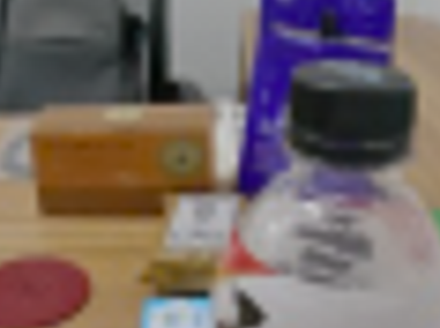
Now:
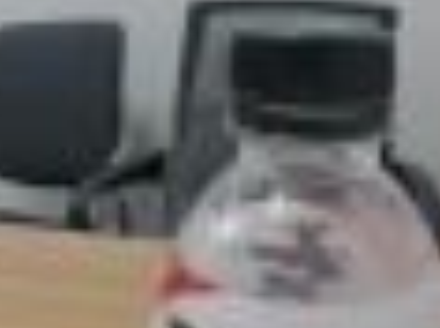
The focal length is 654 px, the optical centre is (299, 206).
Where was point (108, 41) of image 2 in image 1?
out of view
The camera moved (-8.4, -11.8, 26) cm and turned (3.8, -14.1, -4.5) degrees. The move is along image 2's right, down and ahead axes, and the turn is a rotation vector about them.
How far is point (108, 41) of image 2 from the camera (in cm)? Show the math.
Match in image 1: out of view, so can't triangulate
Depth ≈ 141.3 cm
